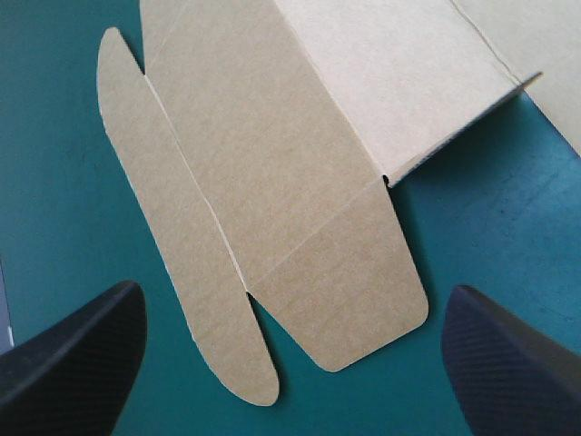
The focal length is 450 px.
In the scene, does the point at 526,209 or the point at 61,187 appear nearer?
the point at 526,209

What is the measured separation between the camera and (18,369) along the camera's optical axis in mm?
77

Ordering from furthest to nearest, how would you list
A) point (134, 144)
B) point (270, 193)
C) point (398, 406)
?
point (134, 144)
point (270, 193)
point (398, 406)

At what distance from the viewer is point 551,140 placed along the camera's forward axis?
0.27 meters

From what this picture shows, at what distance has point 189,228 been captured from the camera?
0.47m

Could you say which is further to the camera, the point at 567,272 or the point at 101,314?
the point at 567,272

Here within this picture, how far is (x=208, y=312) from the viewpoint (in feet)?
1.50

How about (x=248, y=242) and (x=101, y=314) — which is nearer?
(x=101, y=314)

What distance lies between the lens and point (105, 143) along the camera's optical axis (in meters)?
0.57

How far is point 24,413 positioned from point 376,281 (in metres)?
0.29

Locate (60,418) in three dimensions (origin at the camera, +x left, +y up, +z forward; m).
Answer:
(0.041, -0.040, 0.081)

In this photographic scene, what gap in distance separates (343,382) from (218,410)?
156mm

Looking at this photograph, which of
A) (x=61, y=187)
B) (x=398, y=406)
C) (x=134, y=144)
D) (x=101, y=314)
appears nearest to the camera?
(x=101, y=314)

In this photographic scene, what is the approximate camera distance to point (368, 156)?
0.34 meters

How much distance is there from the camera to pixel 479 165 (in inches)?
11.57

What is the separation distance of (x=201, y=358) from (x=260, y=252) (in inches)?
5.59

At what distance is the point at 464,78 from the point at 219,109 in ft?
0.76

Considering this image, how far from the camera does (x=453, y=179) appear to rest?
0.30 m

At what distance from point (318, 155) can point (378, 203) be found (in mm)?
66

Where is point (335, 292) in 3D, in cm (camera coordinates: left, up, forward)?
(-3.7, -7.7, 36.0)

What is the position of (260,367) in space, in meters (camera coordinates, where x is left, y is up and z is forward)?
(0.027, -0.156, 0.414)

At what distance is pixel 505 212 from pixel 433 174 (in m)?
0.05

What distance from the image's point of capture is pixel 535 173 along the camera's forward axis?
27.4 cm
